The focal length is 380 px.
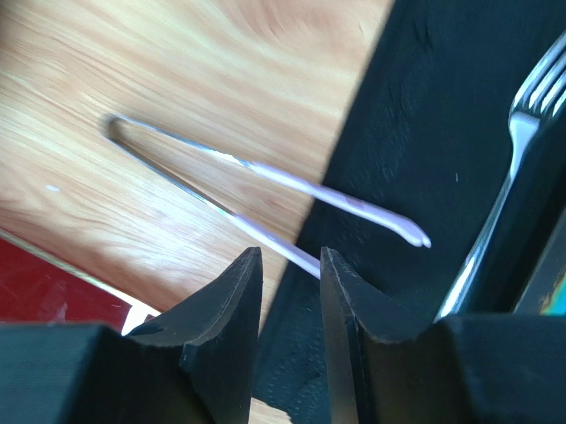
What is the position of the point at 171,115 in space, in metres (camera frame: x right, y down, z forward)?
(-0.062, -0.054, 0.212)

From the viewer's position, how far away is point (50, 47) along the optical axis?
209 millimetres

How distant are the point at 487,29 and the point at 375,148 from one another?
84mm

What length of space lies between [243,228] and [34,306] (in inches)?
5.22

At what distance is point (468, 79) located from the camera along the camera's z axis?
19.8 cm

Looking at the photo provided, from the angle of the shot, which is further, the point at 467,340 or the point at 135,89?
the point at 135,89

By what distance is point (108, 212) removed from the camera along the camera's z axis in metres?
0.220

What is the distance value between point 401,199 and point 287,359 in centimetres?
11.1

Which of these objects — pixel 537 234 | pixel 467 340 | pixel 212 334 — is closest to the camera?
pixel 467 340

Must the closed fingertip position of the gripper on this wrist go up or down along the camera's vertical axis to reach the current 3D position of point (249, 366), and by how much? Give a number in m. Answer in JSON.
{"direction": "down", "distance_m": 0.025}

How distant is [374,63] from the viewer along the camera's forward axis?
20.4 centimetres

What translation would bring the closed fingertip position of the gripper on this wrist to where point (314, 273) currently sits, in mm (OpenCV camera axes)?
(15, 18, 63)

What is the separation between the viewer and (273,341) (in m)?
0.218

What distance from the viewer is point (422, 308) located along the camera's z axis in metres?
0.215

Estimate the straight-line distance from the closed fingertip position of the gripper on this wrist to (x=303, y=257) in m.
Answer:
0.066

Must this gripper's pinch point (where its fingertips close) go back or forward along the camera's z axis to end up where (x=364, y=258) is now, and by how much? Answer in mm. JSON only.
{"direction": "forward", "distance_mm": 62}

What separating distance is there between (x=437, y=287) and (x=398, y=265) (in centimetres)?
2.6

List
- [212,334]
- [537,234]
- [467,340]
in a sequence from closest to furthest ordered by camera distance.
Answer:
[467,340]
[212,334]
[537,234]

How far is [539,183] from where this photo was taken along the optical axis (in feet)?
0.670

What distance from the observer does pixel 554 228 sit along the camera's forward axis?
7.25 inches

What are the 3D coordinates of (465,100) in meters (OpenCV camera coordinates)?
(0.097, -0.060, 0.200)

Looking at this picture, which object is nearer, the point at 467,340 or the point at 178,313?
the point at 467,340

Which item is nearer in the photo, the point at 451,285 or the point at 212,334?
the point at 212,334

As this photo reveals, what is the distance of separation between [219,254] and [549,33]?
21.3 cm

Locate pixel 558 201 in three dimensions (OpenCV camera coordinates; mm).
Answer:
(152, -6, 205)

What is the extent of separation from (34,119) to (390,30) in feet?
0.665

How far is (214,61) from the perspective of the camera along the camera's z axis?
20.8 cm
